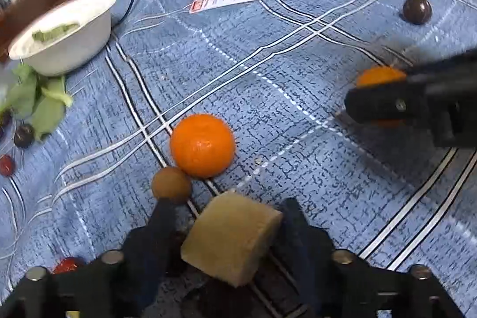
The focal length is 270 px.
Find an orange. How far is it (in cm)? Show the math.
Position in the image: (201, 141)
Endpoints: (192, 115), (213, 176)
Size in the image = sqrt((213 - 192)^2 + (176 - 115)^2) = 65 px
Actual size ≈ 3.4 cm
Depth = focal length * actual size / size in the image = 270 * 3.4 / 65 = 14.1 cm
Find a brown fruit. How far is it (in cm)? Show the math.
Position in the image: (171, 183)
Endpoints: (152, 178), (191, 190)
Size in the image = sqrt((191 - 152)^2 + (190 - 178)^2) = 41 px
Actual size ≈ 2.1 cm
Depth = focal length * actual size / size in the image = 270 * 2.1 / 41 = 13.8 cm
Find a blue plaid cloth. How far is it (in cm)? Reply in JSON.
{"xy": [274, 66], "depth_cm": 19.2}
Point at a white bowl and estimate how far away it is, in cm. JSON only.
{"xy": [91, 10], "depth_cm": 30.1}
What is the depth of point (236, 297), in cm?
9.7
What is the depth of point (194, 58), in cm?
22.5
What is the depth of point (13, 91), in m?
0.29
